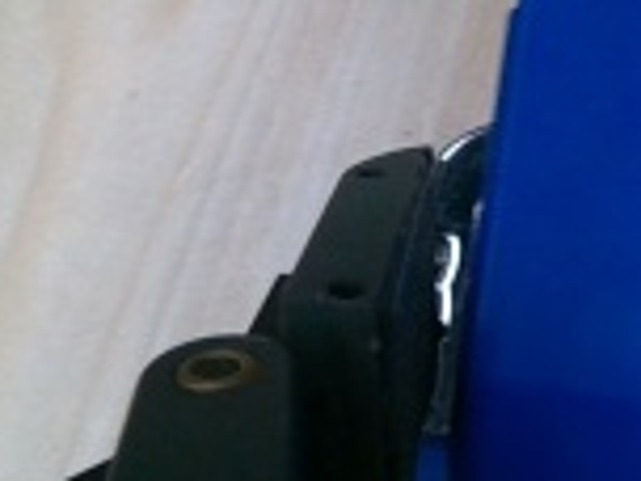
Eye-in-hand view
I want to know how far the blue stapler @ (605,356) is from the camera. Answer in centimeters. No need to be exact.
8 cm
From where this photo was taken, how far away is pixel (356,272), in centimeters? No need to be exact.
8 cm
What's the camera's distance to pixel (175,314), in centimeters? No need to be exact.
15 cm
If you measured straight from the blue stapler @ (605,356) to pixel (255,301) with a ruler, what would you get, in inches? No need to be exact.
3 in
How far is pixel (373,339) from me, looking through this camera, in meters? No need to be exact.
0.08 m
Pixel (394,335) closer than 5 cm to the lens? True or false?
false
